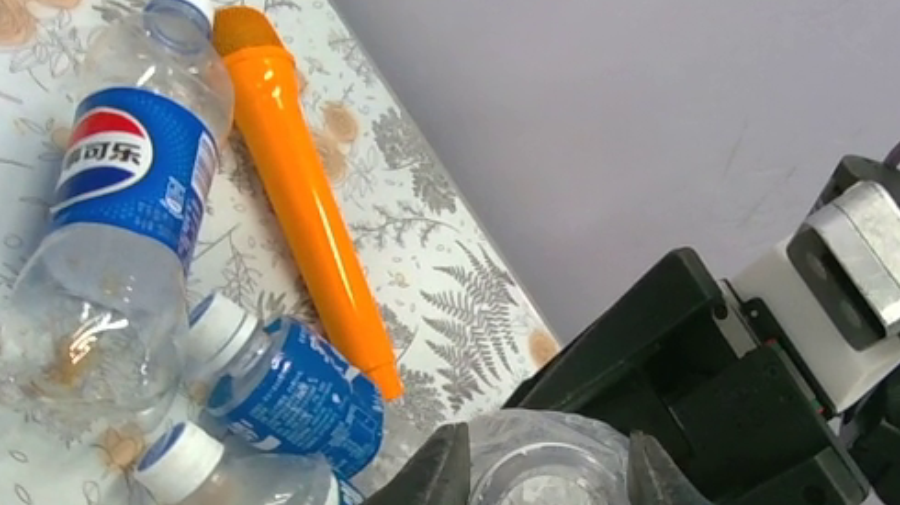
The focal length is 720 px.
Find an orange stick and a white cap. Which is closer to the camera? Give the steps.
Orange stick: pixel (307, 210), depth: about 40.3 cm
White cap: pixel (179, 2), depth: about 35.4 cm
Compare the depths: 35.4 < 40.3
Closer to the camera: white cap
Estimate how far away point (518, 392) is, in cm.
29.9
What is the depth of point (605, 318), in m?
0.253
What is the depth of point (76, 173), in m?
0.284
